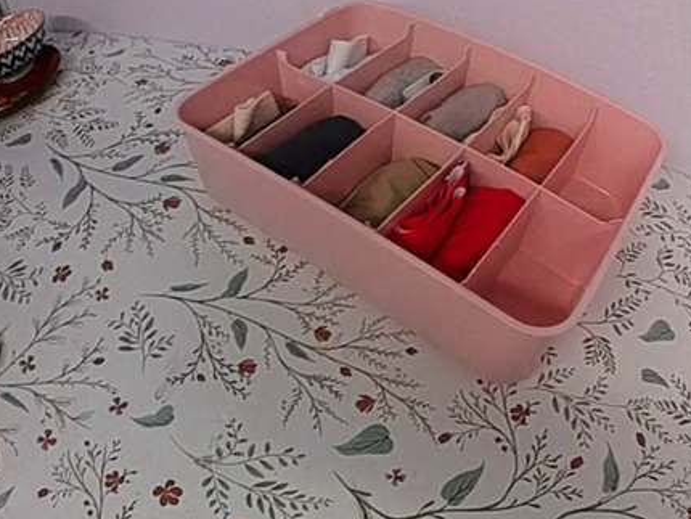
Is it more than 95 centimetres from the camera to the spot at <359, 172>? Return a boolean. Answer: False
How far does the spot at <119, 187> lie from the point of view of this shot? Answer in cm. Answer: Relative to the camera, the spot at <119, 187> sits at a depth of 44.0 centimetres.
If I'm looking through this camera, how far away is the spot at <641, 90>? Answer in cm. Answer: From the viewpoint of this photo, the spot at <641, 90> is 42.4 centimetres away.
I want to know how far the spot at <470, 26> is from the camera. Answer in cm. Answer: The estimated depth of the spot at <470, 26> from the camera is 45.3 centimetres.
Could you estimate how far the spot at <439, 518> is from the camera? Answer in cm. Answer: Looking through the camera, the spot at <439, 518> is about 27.8 centimetres away.
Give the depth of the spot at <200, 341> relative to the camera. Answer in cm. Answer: The picture puts the spot at <200, 341> at a depth of 34.8 centimetres.
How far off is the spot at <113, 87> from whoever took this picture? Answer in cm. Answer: The camera sees the spot at <113, 87> at a depth of 53.9 centimetres.
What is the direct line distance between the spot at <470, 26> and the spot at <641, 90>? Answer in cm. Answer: The straight-line distance between the spot at <470, 26> and the spot at <641, 90> is 16.4 centimetres.
